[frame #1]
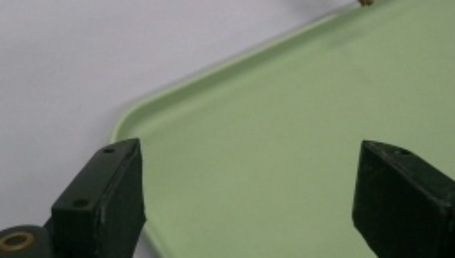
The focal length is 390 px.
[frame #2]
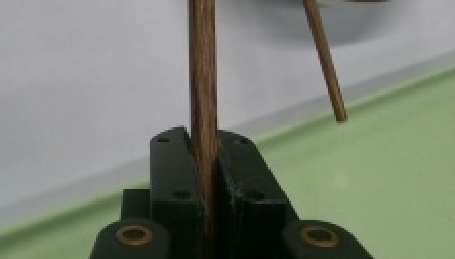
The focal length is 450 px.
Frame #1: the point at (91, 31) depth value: 22.2 cm
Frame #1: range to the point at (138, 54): 22.5 cm
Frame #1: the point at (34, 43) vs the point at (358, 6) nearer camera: the point at (34, 43)
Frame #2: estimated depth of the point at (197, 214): 7.4 cm
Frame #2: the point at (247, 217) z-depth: 7.7 cm
